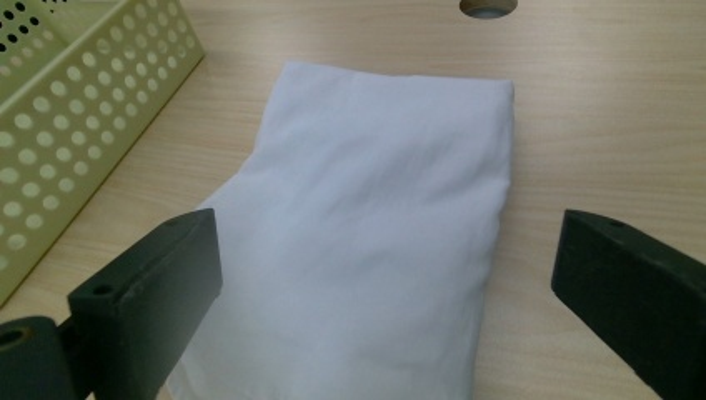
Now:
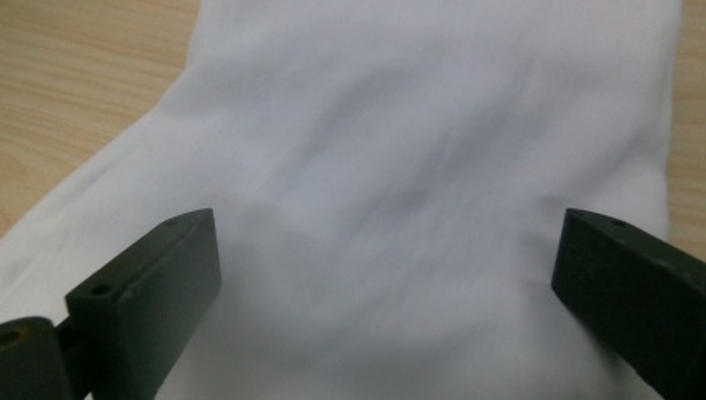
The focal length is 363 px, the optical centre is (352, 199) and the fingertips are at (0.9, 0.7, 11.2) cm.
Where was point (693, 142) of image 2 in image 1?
[543, 166]
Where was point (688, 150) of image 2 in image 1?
[538, 171]
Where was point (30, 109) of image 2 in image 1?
[172, 180]
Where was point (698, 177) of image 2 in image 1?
[543, 185]
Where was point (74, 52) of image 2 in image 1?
[195, 150]
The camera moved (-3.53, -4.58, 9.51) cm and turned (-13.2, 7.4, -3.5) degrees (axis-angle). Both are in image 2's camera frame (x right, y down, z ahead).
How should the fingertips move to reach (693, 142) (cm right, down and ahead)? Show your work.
Same point in image 1: (543, 166)
Lens distortion: small
With the camera's turn undone = (543, 166) rotated by (13.2, -7.4, 3.5) degrees = (497, 93)
Shift in x = 497 − 693 = -196 px
Pixels from centre = 497 − 352 = 145 px
Depth = (focal length × move right − pixels from centre × move ahead) ÷ shift = (363 × (-3.53) − 145 × 9.51) ÷ (-196) = (-1281.39 − 1378.95) ÷ (-196) = -2660.34 ÷ (-196) = 13.6 cm
Right of the camera = (x − centre x) × depth ÷ focal length = (693 − 352) × 13.6 ÷ 363 = 12.8 cm
Down from the camera = (y − centre y) × depth ÷ focal length = (142 − 199) × 13.6 ÷ 363 = -2.1 cm
From the fingertips = (right, down, depth) − fingertips = (12.8, -2.1, 13.6) − (0.9, 0.7, 11.2) = (11.9, -2.8, 2.4) cm
Would closing now pinch that exact spot? no
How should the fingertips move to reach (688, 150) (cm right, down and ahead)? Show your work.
Same point in image 1: (538, 171)
Lens distortion: small
With the camera's turn undone = (538, 171) rotated by (13.2, -7.4, 3.5) degrees = (492, 98)
Shift in x = 492 − 688 = -196 px
Pixels from centre = 492 − 352 = 140 px
Depth = (focal length × move right − pixels from centre × move ahead) ÷ shift = (363 × (-3.53) − 140 × 9.51) ÷ (-196) = (-1281.39 − 1331.4) ÷ (-196) = -2612.79 ÷ (-196) = 13.3 cm
Right of the camera = (x − centre x) × depth ÷ focal length = (688 − 352) × 13.3 ÷ 363 = 12.3 cm
Down from the camera = (y − centre y) × depth ÷ focal length = (150 − 199) × 13.3 ÷ 363 = -1.8 cm
From the fingertips = (right, down, depth) − fingertips = (12.3, -1.8, 13.3) − (0.9, 0.7, 11.2) = (11.4, -2.5, 2.1) cm
Would closing now pinch that exact spot? no
